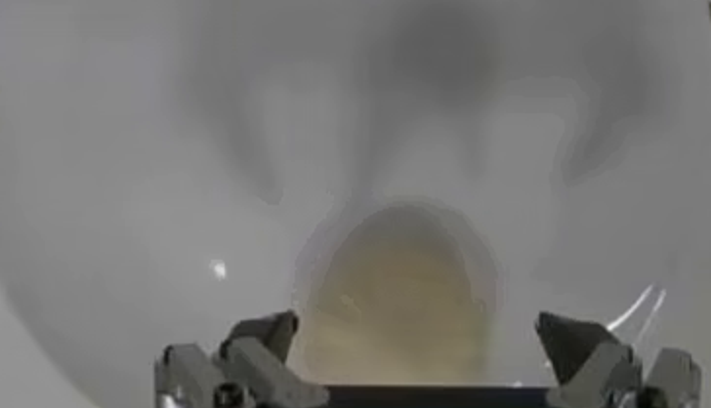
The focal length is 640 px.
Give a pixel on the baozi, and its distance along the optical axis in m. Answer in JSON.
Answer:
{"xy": [397, 291], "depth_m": 0.288}

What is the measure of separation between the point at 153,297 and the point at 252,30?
0.394 feet

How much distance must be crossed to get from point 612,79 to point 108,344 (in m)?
0.245

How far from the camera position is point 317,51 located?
275 millimetres

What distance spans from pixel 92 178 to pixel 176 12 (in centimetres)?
7.6

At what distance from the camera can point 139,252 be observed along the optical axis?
0.894 feet

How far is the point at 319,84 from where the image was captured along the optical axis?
27.7cm

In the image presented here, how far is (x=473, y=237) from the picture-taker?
288 millimetres

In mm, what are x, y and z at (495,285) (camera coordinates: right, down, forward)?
(64, 37, 291)

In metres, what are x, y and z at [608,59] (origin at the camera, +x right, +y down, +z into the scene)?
(0.115, -0.066, 0.281)

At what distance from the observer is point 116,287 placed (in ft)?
0.884

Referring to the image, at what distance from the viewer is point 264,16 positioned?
0.890 ft

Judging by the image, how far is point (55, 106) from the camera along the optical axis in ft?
0.852

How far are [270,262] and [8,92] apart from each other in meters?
0.124

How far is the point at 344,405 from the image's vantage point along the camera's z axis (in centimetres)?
16.0
